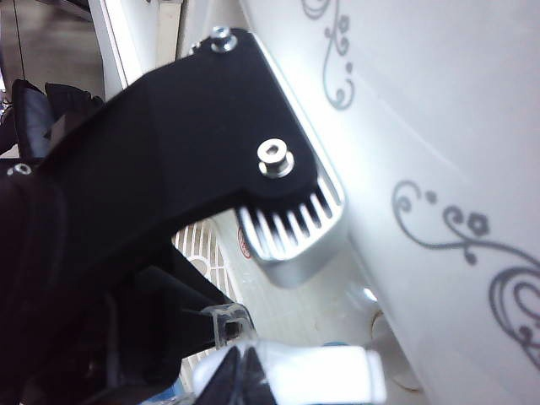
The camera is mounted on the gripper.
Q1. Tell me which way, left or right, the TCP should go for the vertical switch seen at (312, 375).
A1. Right.

